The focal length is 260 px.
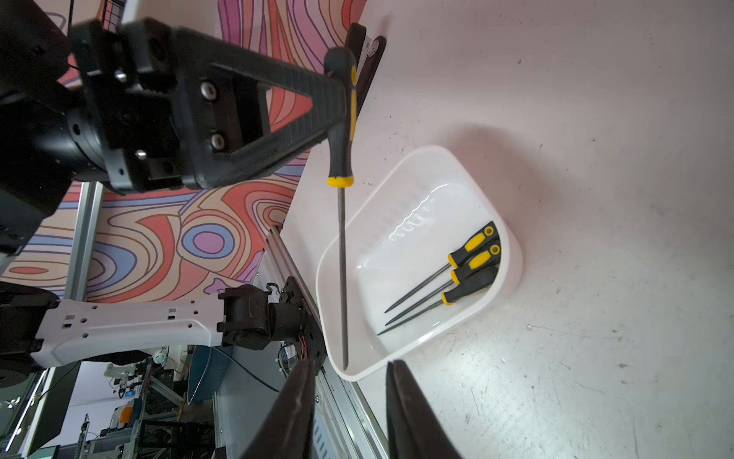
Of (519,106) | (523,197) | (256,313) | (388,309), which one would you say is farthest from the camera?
(256,313)

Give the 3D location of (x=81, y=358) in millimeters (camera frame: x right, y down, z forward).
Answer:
(-340, 151, 319)

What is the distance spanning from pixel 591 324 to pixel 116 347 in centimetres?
51.7

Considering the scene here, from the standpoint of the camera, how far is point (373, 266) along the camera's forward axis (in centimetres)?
38.2

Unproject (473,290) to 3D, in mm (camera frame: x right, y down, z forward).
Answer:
(115, 56, 248)

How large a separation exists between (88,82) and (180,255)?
648 mm

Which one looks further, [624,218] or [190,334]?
[190,334]

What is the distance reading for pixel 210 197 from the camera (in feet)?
2.079

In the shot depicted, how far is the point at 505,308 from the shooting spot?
0.237 m

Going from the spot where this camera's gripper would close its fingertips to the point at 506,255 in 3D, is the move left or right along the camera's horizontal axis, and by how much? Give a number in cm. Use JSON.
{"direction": "right", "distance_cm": 10.9}

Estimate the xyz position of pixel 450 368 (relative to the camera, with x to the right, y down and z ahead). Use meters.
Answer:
(0.099, 0.134, 0.264)

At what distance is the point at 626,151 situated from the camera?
195 mm

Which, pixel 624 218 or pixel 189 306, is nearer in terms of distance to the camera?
pixel 624 218

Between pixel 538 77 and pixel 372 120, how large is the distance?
0.851 ft

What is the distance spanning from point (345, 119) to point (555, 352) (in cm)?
23.0

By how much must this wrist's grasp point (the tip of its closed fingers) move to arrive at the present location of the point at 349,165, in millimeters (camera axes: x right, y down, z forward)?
(-3, -82, 43)

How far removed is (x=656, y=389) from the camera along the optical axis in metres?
0.162

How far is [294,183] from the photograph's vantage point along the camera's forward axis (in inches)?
28.16

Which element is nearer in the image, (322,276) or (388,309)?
(388,309)

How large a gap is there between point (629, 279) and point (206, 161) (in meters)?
0.279

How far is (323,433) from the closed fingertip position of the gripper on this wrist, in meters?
0.381

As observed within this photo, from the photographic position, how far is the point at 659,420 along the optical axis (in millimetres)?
159

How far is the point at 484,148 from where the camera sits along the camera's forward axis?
0.284 metres

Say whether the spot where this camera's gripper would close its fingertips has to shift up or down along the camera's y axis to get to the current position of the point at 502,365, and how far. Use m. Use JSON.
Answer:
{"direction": "down", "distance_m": 0.063}

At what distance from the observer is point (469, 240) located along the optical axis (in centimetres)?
26.0

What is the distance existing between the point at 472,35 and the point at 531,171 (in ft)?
0.653

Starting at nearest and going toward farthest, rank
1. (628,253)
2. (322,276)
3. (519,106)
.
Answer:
(628,253) → (519,106) → (322,276)
